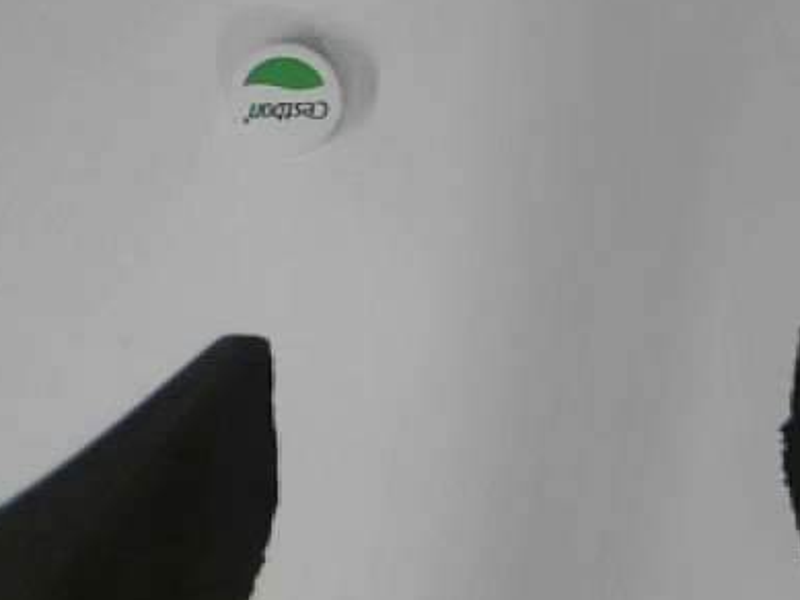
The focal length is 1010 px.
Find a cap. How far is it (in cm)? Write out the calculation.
Pixel: (282, 97)
Edges: (242, 68), (340, 121)
Span in the image = sqrt((340 - 242)^2 + (121 - 68)^2) = 111 px
Physical span: about 3.0 cm
Depth = focal length * physical span / span in the image = 1010 * 3.0 / 111 = 27.3 cm
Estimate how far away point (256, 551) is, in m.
0.112
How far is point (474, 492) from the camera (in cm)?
31.1
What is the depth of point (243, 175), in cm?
29.0
